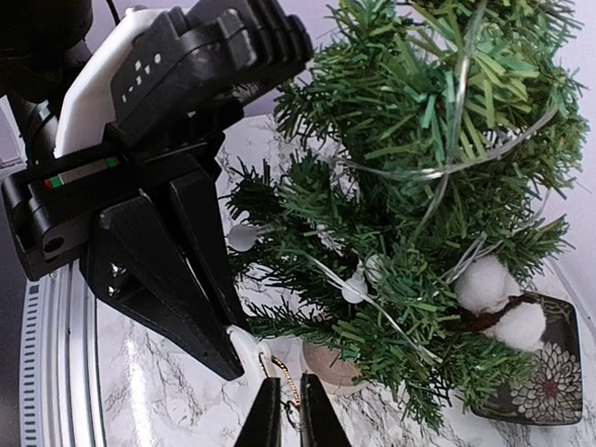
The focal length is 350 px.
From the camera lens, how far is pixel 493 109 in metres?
0.085

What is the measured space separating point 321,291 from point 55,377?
1.231 feet

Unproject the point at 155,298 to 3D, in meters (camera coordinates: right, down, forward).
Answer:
(-0.062, 0.033, 0.142)

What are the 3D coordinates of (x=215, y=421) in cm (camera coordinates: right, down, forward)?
(-9.1, 22.1, 34.0)

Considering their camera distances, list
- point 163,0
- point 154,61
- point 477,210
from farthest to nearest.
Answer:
point 163,0, point 477,210, point 154,61

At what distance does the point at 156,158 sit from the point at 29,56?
77mm

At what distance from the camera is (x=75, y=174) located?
10.3 centimetres

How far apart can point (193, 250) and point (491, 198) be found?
0.366ft

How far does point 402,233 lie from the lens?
0.492 ft

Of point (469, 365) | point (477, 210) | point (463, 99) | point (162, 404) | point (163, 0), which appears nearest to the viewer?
point (463, 99)

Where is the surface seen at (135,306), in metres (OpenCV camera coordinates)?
(-0.071, 0.037, 0.138)

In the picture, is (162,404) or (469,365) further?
(162,404)

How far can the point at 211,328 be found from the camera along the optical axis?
0.400ft

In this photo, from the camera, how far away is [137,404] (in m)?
0.341

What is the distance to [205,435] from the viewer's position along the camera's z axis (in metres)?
0.328

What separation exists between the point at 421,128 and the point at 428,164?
0.041ft

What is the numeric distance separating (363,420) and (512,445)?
0.204 metres

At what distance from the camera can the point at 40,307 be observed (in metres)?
0.401

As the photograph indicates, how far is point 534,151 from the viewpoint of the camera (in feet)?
0.382

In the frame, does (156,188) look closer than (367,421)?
Yes

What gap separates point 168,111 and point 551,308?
1.838 feet

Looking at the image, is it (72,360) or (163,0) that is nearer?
(72,360)

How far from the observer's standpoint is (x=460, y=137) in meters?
0.092
